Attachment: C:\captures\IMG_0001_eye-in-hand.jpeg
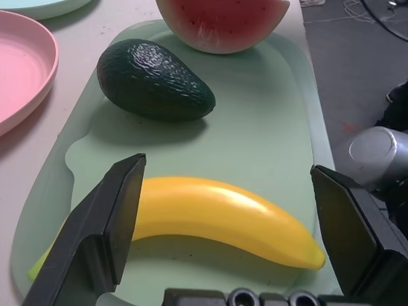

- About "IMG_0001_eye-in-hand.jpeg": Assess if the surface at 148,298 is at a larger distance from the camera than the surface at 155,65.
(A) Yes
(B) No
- B
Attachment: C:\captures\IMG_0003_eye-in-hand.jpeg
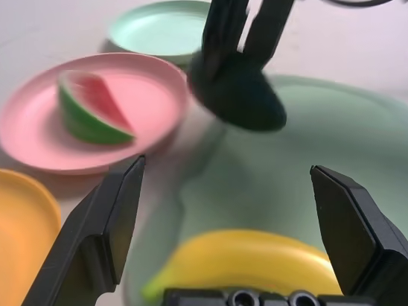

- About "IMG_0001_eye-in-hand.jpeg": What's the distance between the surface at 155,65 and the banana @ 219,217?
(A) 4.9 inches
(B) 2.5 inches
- A
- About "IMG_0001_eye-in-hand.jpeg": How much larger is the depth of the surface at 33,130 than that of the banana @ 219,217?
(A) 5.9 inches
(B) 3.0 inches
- B
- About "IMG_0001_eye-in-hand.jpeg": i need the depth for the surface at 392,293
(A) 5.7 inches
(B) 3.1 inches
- B
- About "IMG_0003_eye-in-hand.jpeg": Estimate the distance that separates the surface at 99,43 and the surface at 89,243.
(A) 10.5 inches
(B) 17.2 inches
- B
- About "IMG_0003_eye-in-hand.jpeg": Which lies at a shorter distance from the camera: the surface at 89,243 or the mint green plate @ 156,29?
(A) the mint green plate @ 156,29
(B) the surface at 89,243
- B
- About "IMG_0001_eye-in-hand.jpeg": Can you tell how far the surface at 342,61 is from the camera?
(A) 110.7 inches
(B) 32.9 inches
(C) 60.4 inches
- C
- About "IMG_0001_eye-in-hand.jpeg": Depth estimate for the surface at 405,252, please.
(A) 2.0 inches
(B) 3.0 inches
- B
